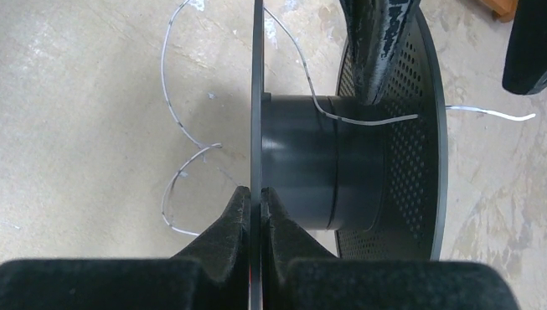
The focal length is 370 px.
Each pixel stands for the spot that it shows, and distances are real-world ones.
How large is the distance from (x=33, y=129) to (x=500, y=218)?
473 mm

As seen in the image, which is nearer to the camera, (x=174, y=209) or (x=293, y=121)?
(x=293, y=121)

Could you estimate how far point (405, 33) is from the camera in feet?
0.327

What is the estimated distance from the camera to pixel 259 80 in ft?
0.416

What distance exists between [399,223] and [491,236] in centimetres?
32.6

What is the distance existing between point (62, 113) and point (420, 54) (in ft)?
0.829

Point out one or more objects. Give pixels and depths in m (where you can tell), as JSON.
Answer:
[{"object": "cable", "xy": [167, 97]}, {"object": "perforated flange", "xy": [400, 168], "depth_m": 0.155}, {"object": "black spool", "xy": [317, 160], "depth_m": 0.179}]

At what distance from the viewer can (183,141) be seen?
11.83 inches

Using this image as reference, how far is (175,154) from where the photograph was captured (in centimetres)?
29.7

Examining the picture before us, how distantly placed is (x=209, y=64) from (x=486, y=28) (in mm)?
344

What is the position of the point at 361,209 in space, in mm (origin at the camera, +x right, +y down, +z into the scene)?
(44, 27, 183)

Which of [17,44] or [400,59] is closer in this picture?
[400,59]

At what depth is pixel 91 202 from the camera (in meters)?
0.270

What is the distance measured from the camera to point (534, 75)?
117mm

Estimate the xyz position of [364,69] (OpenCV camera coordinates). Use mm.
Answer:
(28, -27, 114)

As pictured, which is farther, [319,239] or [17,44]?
[319,239]

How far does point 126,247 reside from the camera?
276mm

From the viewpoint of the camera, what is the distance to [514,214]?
0.430 meters
